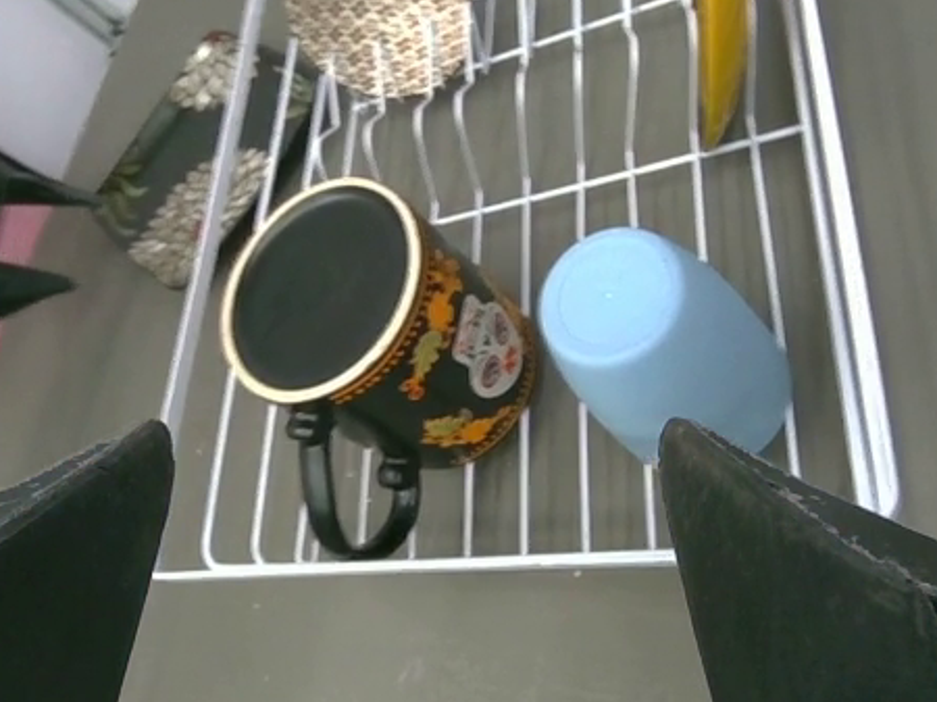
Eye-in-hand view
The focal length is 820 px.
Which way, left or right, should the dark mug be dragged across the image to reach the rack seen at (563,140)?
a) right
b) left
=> a
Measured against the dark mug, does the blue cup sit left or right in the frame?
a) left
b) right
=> b
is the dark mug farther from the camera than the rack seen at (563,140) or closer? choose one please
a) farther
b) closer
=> b
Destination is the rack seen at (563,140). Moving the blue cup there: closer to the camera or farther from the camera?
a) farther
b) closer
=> a
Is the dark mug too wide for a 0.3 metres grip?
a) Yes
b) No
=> b
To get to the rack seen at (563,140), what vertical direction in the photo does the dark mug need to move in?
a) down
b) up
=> b
